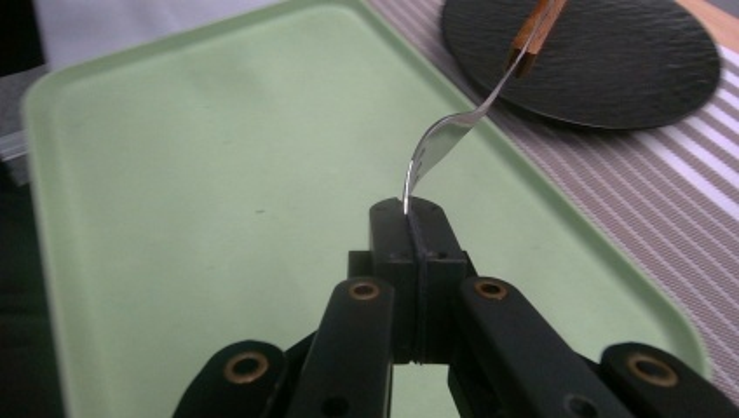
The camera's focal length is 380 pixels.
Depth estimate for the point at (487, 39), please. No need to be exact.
304 millimetres
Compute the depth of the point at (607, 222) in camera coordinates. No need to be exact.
228 millimetres
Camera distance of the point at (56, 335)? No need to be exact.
178 millimetres
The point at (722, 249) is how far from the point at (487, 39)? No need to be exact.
213 millimetres
